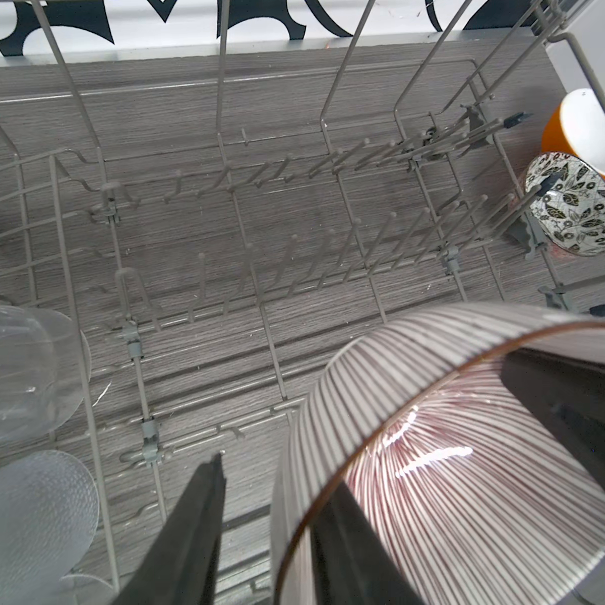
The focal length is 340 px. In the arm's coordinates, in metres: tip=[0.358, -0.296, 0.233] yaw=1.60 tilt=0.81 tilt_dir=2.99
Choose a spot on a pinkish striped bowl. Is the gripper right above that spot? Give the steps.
Pinkish striped bowl: at (494, 522)
Going straight down, the gripper lands at: (260, 482)
Error right in the picture ≈ 0.093 m
Error up in the picture ≈ -0.020 m
Picture right, in the arm's axes = (cos(yaw), sin(yaw)) = (cos(1.60), sin(1.60)) = (-0.029, 1.000)
Picture up, in the arm's axes = (-sin(yaw), cos(yaw)) = (-1.000, -0.029)
Move = error right × picture right + error up × picture up = 0.093 × (-0.029, 1.000) + (-0.020) × (-1.000, -0.029) = (0.017, 0.094) m
Goal = tip + move = (0.358, -0.296) + (0.017, 0.094) = (0.375, -0.202) m
Distance to move = √(0.017² + 0.094²) = 0.096 m
Lined up (within 0.02 m)? 0.096 ≥ 0.02, so no
